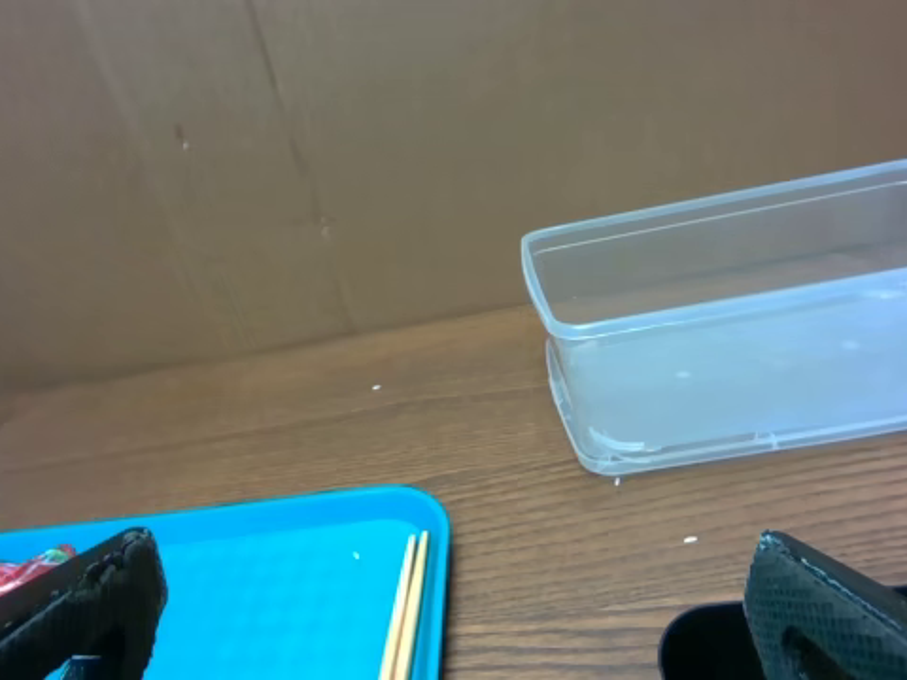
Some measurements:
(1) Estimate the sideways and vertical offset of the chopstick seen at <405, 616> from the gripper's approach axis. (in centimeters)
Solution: left by 2.4, then down by 18.2
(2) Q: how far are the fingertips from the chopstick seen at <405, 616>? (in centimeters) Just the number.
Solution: 23.5
